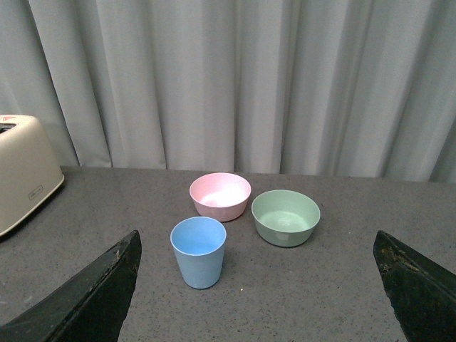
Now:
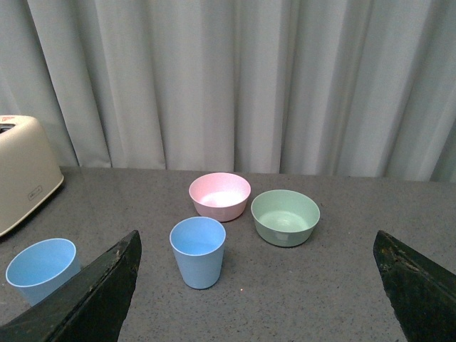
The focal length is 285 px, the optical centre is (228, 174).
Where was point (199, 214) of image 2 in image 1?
[200, 214]
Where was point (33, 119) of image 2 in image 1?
[33, 118]
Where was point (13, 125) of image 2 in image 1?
[14, 125]
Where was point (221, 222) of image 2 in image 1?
[222, 222]
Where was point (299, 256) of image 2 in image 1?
[299, 256]
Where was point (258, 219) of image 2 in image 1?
[259, 219]
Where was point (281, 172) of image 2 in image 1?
[281, 173]
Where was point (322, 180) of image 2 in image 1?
[322, 180]
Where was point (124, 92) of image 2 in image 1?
[125, 92]
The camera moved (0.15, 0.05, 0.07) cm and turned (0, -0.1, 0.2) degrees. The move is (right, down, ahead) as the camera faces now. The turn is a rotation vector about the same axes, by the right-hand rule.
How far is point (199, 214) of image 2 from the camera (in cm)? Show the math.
In image 1: (200, 214)
Lens distortion: small
With the camera's turn undone = (200, 214) rotated by (0, 0.1, -0.2) degrees = (201, 214)
Disparity in x = 201 - 199 = 2 px, too small to triangulate
Estimated depth ≈ 53.3 cm
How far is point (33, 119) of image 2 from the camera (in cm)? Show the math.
In image 1: (33, 118)
Lens distortion: small
With the camera's turn undone = (33, 118) rotated by (0, 0.1, -0.2) degrees = (34, 119)
Disparity in x = 34 - 33 = 1 px, too small to triangulate
Estimated depth ≈ 54.5 cm
